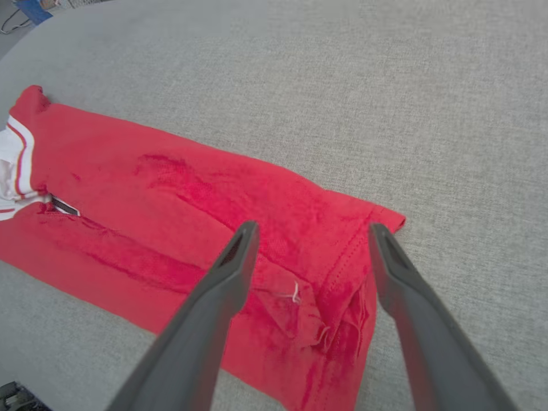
Find the distance between the shirt at pixel 166,200 and the camera. I need it in millimeters. -> Roughly 210 mm.
Is the surface at 354,113 farther from the camera than the surface at 493,132? -> Yep.
So how far away from us is the surface at 478,327 in this picture (millimeters)? -> Roughly 131 mm.
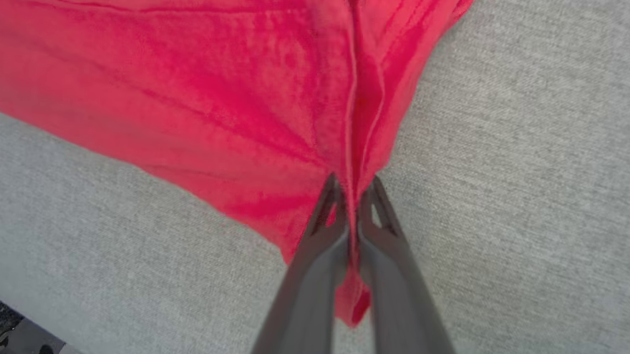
Find the distance between the surface at 572,222 and the camera. I need it in millimeters. -> Roughly 122 mm.
Is the surface at 356,341 farther from the camera than the surface at 546,307? -> Yep.
So how far away from us is the surface at 502,119 in this picture (millimeters)? -> Roughly 125 mm.
